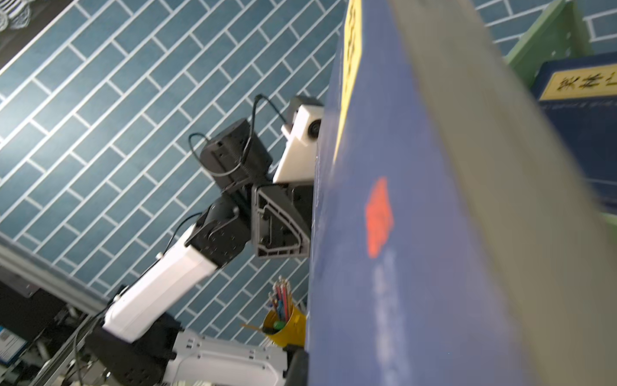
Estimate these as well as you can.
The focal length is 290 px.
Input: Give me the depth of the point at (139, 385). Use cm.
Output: That's 41.7 cm.
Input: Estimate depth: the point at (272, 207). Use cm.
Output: Estimated at 28.8 cm.
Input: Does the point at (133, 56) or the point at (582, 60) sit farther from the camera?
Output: The point at (133, 56) is further.
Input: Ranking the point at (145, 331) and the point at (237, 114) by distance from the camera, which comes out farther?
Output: The point at (237, 114), it's more distant.
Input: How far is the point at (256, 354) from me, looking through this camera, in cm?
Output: Roughly 51.0 cm from the viewpoint.
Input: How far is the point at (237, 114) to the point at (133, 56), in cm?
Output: Estimated: 23.2 cm.
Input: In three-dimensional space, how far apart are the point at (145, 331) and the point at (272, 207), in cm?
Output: Just about 28.2 cm.
